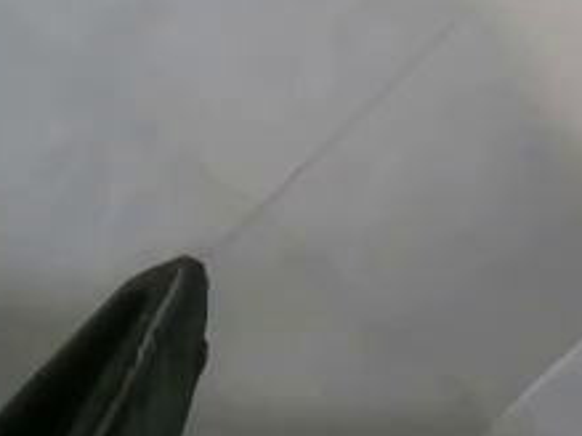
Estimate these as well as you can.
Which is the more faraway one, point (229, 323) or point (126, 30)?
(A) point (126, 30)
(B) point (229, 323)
(B) point (229, 323)

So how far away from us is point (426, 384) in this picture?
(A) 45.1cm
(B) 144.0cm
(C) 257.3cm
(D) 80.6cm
(D) 80.6cm

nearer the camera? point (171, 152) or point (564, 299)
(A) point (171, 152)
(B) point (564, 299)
(A) point (171, 152)

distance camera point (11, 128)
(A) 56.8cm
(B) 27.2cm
(A) 56.8cm

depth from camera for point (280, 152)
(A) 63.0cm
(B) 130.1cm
(A) 63.0cm

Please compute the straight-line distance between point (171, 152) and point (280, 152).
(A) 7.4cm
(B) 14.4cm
(A) 7.4cm

